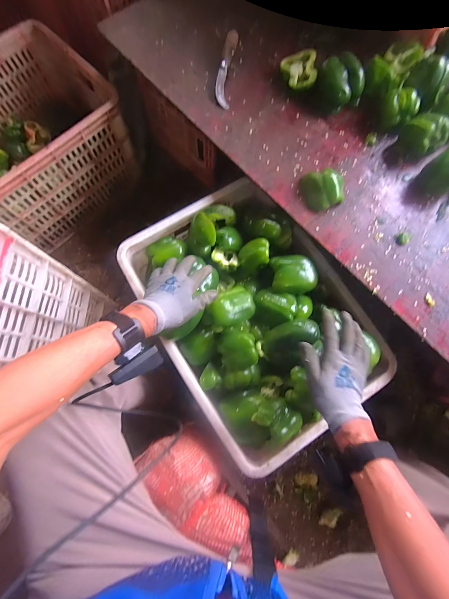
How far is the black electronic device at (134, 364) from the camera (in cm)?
36.4
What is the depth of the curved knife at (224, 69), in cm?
62.4
